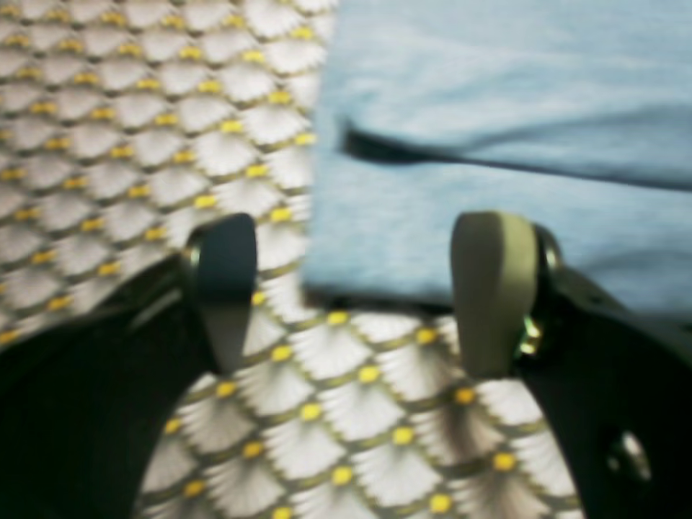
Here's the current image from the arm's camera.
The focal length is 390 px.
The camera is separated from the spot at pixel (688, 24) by 17 centimetres.
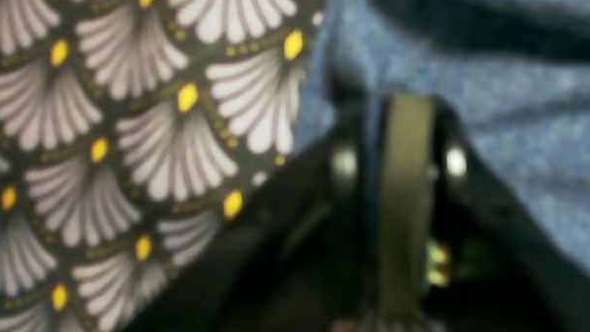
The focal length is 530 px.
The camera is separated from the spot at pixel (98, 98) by 14 centimetres.
